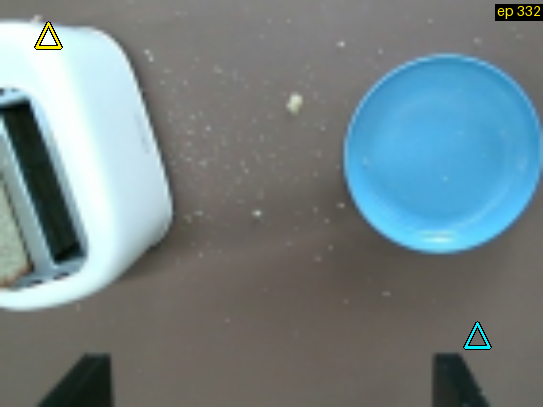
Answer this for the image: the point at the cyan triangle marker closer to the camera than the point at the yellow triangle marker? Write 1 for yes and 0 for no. 0
